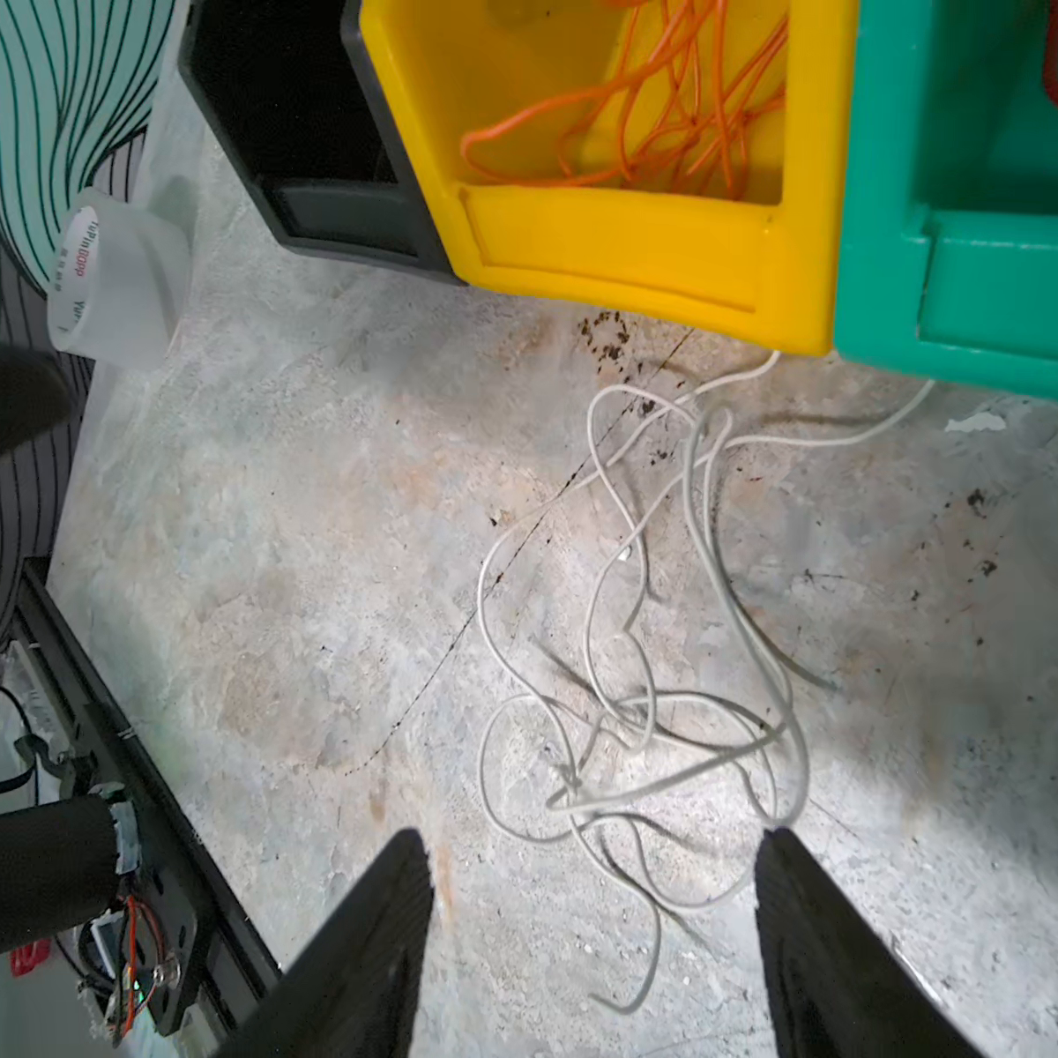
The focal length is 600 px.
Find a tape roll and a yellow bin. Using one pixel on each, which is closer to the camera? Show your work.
Tape roll: pixel (125, 258), depth ≈ 35.6 cm
Yellow bin: pixel (725, 266), depth ≈ 12.9 cm
Depths: 12.9 < 35.6
Answer: yellow bin
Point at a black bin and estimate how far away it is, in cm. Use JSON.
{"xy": [278, 71], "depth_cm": 22.8}
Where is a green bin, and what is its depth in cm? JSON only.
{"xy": [1031, 273], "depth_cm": 9.4}
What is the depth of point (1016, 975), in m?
0.12
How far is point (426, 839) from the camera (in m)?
0.22
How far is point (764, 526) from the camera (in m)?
0.16
